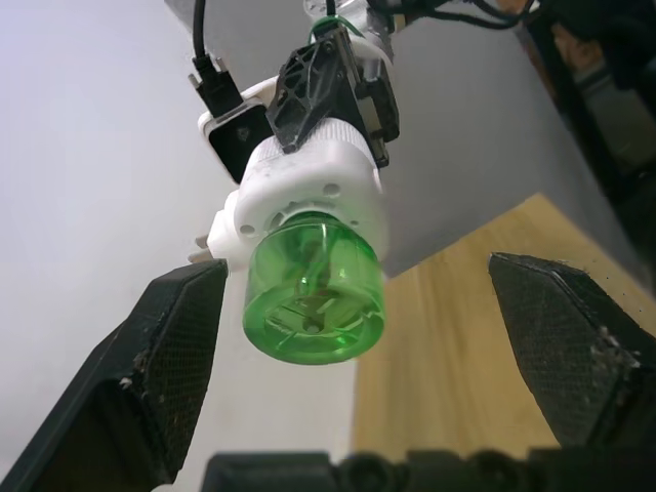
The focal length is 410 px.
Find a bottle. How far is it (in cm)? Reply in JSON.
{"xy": [313, 292], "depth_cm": 11.4}
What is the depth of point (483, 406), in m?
0.357
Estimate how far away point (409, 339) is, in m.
0.516
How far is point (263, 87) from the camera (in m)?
0.225
